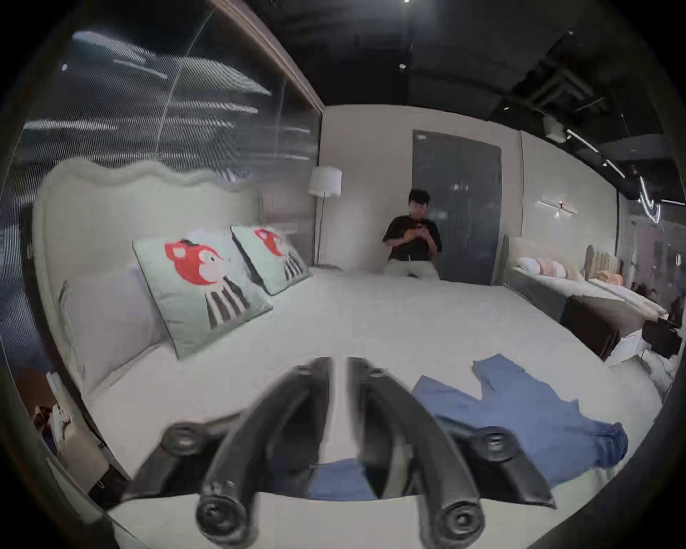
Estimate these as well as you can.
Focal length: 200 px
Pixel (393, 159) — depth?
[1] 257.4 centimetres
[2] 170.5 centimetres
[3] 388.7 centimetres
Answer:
1
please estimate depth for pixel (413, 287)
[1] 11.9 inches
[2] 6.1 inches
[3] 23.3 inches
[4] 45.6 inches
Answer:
4
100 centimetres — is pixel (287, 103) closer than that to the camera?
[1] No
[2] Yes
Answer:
1
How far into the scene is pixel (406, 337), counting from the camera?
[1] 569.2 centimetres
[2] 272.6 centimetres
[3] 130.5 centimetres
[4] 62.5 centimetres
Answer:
4
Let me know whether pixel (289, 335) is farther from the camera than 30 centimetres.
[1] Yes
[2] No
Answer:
1
